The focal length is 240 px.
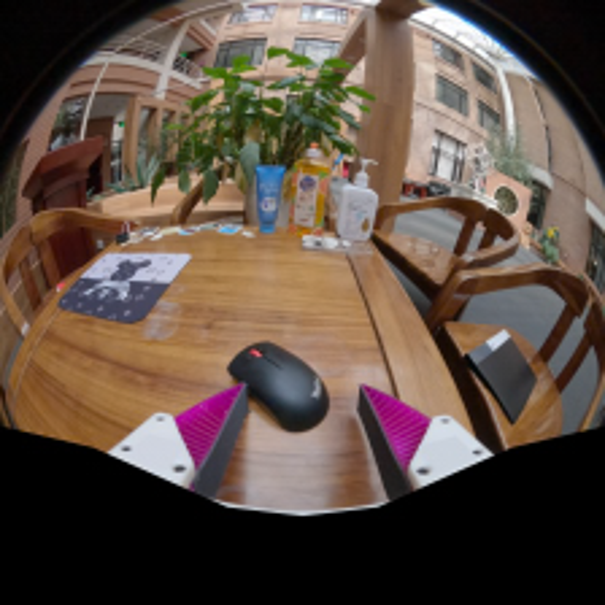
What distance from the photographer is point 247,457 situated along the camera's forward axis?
0.149 metres

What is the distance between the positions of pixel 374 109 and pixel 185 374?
1740mm

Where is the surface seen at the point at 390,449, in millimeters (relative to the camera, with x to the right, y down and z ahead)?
(37, 63, 81)

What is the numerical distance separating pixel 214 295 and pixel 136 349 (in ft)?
0.447

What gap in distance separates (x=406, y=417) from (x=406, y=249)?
1.079m

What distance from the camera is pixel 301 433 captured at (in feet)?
0.569

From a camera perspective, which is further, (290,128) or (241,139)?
(241,139)

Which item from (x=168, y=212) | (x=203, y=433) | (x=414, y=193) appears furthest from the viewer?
(x=414, y=193)

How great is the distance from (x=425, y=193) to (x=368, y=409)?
7.271 m

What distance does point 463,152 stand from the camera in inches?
197.26

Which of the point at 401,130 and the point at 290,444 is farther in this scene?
the point at 401,130

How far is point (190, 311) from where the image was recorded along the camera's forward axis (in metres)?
0.284

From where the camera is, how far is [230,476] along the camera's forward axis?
0.133 metres

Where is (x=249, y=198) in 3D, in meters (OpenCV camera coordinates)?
(-0.219, -0.428, 0.898)

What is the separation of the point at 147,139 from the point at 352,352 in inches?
258.89

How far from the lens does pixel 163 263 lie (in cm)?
38.2

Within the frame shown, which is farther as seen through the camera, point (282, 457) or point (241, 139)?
point (241, 139)

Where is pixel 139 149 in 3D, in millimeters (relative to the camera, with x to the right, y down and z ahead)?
(-3953, -3667, 3650)

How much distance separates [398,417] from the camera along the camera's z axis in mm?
109

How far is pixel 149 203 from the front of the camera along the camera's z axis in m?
1.836

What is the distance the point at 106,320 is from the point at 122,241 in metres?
0.332

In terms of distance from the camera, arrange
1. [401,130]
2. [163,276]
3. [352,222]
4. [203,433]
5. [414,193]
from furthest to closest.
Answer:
[414,193] > [401,130] > [352,222] > [163,276] > [203,433]

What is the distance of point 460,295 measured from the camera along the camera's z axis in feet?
1.819
